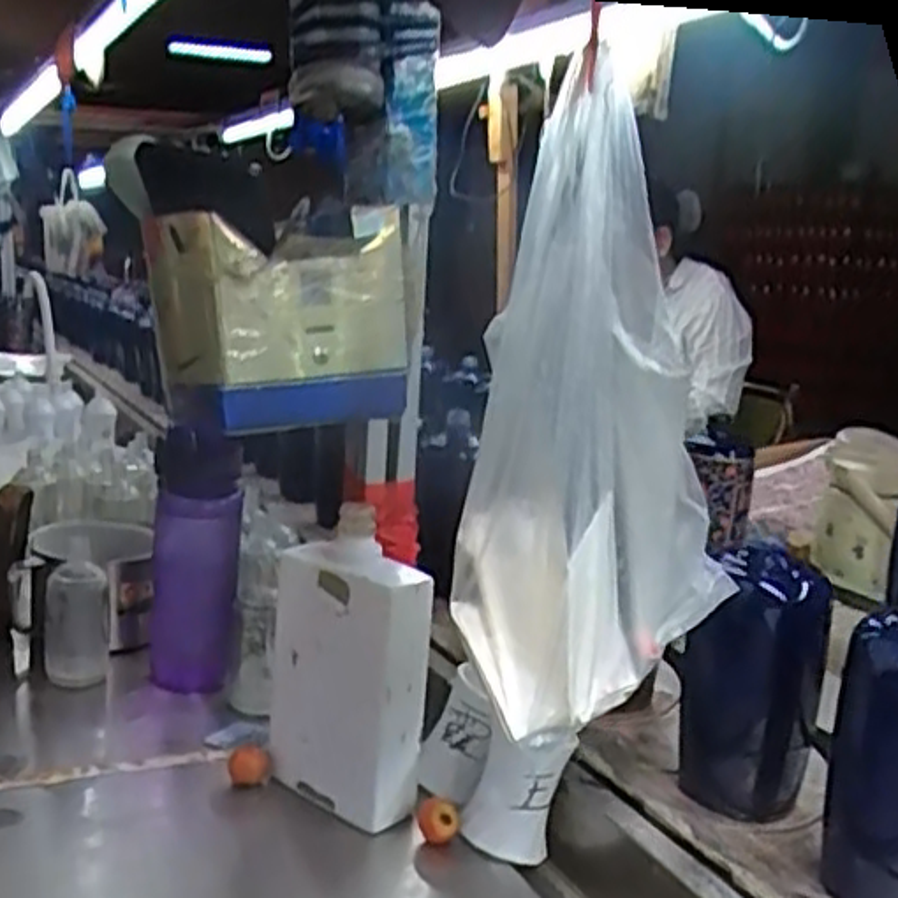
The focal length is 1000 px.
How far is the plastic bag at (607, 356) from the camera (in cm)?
52.1
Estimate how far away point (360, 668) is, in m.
0.656
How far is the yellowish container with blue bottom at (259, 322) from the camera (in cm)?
67.8
